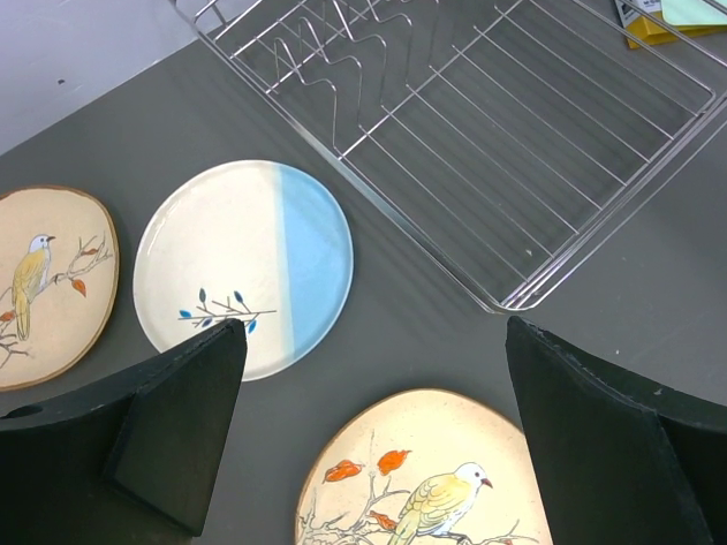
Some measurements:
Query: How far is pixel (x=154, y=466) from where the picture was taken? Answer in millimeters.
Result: Roughly 91 millimeters.
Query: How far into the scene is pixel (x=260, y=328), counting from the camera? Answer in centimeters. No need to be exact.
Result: Roughly 40 centimeters.
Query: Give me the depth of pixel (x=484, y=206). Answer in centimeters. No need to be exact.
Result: Roughly 40 centimeters.
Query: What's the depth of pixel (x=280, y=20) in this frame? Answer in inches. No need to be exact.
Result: Roughly 19 inches.
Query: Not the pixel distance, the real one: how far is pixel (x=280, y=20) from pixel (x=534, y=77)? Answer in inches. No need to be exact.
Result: Roughly 11 inches.
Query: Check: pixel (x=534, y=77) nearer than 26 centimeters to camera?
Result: No.
